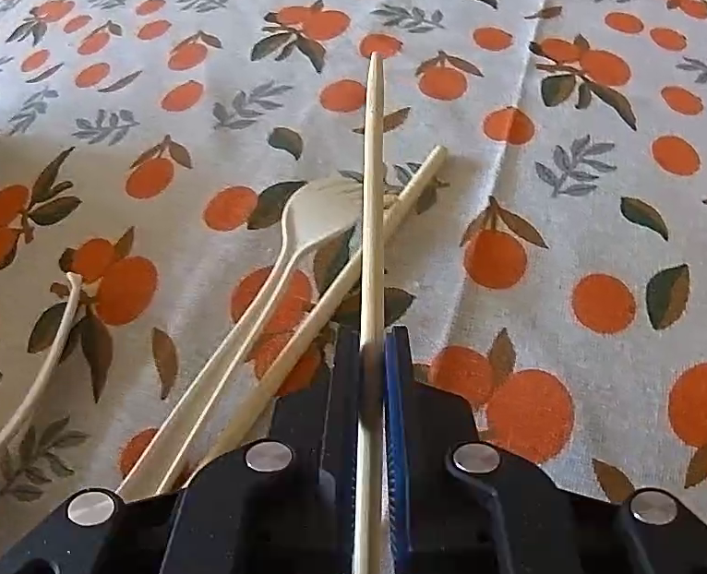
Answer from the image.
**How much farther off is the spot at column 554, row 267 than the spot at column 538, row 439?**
2.8 centimeters

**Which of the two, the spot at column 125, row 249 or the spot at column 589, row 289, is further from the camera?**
the spot at column 125, row 249

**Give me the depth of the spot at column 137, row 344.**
17.6 centimeters

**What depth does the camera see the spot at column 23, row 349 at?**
17.9 centimeters

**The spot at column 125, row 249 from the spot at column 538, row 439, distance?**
15.4 centimeters

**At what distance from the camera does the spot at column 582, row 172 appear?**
19.3 centimeters

